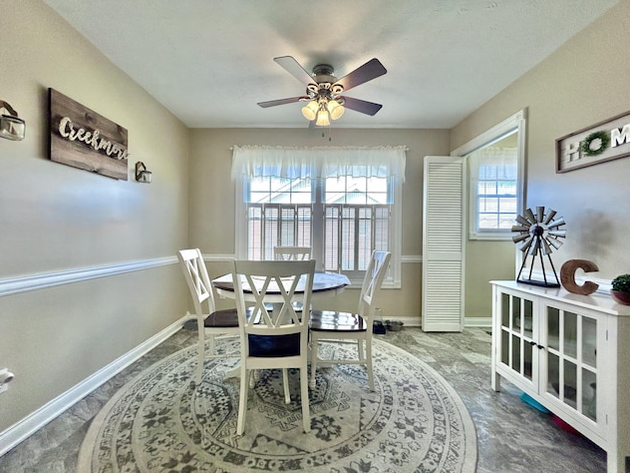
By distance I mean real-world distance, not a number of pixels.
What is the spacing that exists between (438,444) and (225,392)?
55.6 inches

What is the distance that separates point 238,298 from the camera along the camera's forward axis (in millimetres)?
1576

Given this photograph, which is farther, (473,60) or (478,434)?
(473,60)

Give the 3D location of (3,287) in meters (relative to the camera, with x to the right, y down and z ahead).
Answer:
(-1.67, 0.27, 1.44)

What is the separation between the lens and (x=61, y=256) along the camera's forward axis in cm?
179

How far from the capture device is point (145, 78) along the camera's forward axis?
96.8 inches

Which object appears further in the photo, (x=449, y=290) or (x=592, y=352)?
(x=449, y=290)

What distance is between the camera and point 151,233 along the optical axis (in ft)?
9.15

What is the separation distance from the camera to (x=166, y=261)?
3.05m

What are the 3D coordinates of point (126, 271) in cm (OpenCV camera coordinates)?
(-169, 32, 240)

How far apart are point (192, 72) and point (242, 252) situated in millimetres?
2048

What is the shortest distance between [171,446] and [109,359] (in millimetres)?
1153

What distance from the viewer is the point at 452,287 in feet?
10.9

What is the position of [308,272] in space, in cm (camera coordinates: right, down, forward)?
(-4, 21, 155)

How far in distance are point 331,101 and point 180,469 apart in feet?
8.15

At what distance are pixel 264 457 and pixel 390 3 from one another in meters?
2.65

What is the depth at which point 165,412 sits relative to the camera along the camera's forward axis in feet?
5.67

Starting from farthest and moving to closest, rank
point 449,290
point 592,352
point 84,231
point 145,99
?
point 449,290 → point 145,99 → point 84,231 → point 592,352

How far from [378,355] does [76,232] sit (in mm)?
2678

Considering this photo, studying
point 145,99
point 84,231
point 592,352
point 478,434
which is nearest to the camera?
point 592,352

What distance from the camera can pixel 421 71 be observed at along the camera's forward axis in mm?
2311

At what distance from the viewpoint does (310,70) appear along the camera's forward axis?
2294 mm

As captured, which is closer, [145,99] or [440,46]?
[440,46]
